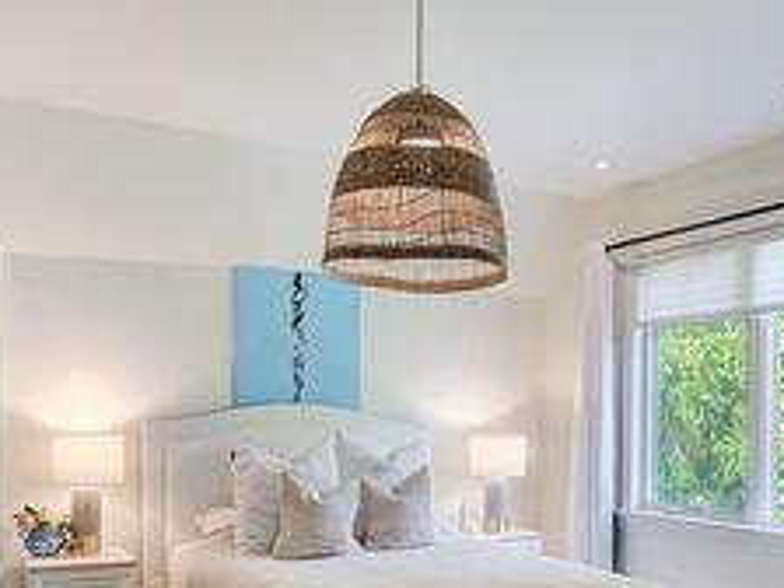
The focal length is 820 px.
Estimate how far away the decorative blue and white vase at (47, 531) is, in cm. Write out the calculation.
Endpoints: (16, 530), (74, 530)
Real size: about 26.0 cm
Size in the image = 74 - 16 = 58 px
Distance = focal length * real size / size in the image = 820 * 26.0 / 58 = 367.6 cm
